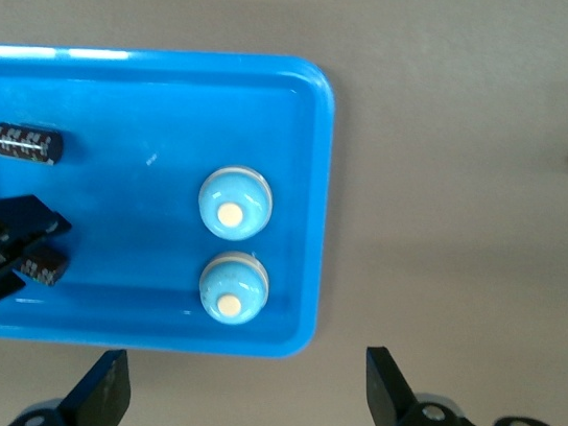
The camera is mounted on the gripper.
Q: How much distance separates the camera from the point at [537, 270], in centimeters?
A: 37.7 cm
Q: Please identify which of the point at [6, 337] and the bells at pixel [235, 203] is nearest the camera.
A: the bells at pixel [235, 203]
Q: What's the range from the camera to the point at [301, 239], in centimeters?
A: 35.5 cm
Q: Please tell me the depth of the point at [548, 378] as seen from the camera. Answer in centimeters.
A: 40.9 cm
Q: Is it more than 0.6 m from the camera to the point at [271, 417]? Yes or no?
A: no
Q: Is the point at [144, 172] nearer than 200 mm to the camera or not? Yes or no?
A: no
